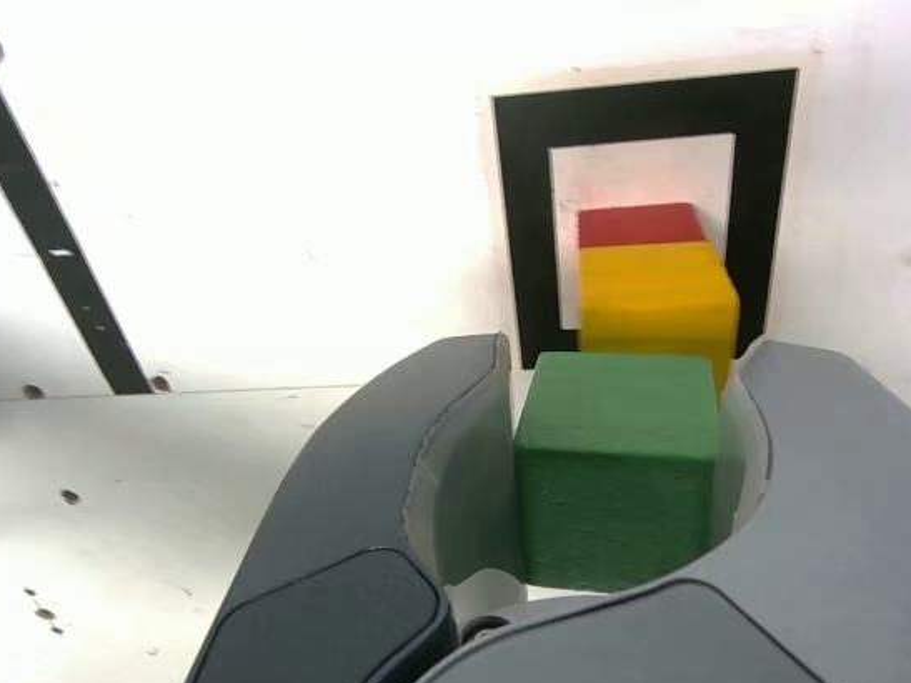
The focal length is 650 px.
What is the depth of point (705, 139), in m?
0.217
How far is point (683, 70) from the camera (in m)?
0.206
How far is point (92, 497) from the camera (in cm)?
33.6
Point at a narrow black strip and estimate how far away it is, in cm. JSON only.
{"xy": [47, 250], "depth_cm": 25.7}
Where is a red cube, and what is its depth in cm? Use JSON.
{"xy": [640, 225], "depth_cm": 21.8}
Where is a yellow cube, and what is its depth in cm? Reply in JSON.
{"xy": [658, 307], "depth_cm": 16.9}
